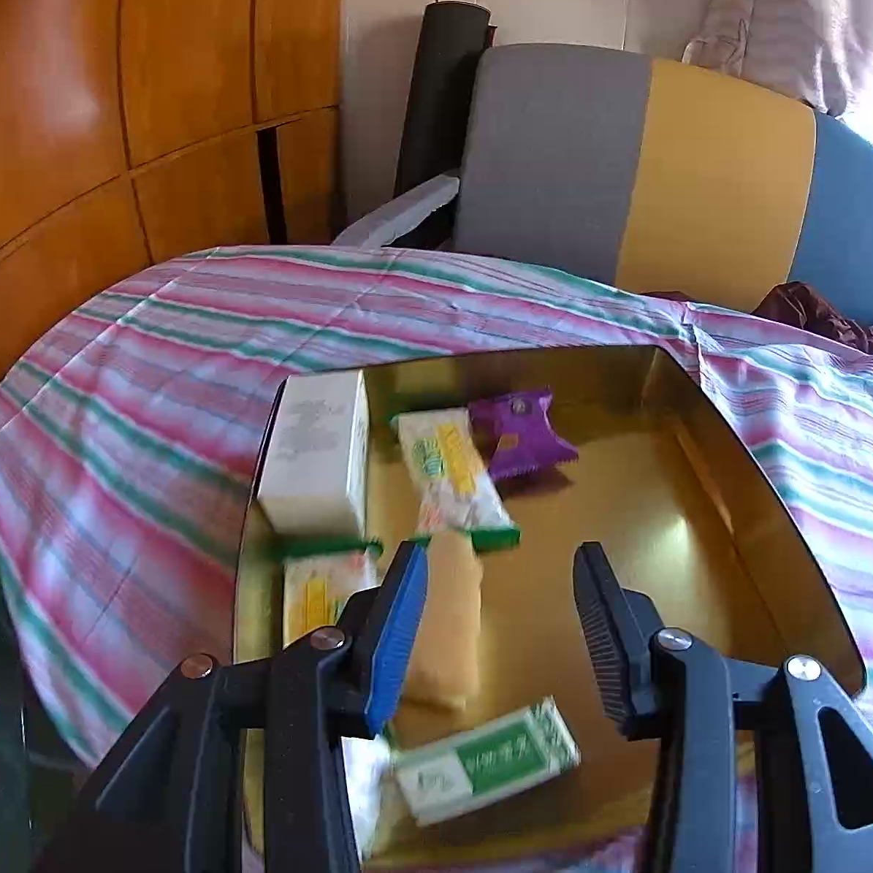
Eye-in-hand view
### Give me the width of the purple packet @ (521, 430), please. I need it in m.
0.047m

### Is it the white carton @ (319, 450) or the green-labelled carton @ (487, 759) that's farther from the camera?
The white carton

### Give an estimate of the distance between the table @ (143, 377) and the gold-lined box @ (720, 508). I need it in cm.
51.9cm

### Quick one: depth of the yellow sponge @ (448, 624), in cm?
16.1cm

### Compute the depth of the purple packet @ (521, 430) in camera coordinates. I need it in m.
0.275m

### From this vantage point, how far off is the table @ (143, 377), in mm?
345mm

